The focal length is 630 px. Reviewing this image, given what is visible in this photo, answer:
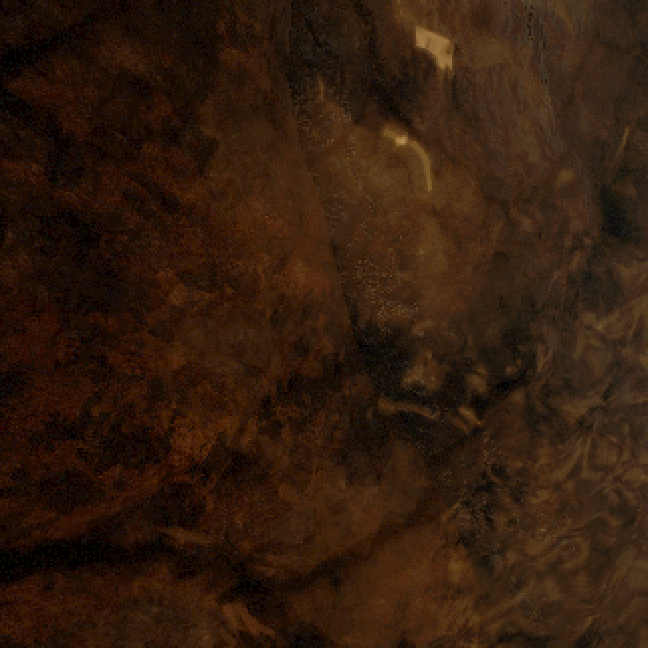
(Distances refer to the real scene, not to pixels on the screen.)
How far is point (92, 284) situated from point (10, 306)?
0.24 meters

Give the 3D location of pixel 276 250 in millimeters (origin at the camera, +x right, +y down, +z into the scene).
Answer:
(-173, -271, 2429)

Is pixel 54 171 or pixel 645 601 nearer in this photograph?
pixel 54 171

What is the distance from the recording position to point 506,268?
3.53m

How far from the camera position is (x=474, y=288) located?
3.39 m

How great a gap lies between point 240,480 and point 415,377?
1.41 metres

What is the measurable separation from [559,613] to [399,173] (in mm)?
2384

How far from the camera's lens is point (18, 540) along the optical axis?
169 centimetres

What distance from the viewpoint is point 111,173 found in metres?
1.96

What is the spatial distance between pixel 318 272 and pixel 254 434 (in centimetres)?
79

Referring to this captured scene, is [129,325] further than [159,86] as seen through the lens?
No

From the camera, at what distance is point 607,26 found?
15.5 feet

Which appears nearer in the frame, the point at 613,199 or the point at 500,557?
the point at 500,557

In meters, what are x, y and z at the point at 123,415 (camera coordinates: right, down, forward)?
(-0.55, 0.26, 1.80)

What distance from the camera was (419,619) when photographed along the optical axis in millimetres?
2427

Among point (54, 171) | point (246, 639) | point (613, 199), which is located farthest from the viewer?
point (613, 199)

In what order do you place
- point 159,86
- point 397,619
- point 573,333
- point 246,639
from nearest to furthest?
1. point 159,86
2. point 246,639
3. point 397,619
4. point 573,333

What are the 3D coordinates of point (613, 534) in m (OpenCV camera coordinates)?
(1.55, 1.12, 3.24)

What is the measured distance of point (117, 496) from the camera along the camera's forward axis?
1792mm

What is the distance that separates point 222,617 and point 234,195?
148 centimetres

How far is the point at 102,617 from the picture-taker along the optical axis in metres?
1.87

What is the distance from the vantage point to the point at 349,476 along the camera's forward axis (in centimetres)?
251

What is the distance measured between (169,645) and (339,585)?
0.67 metres
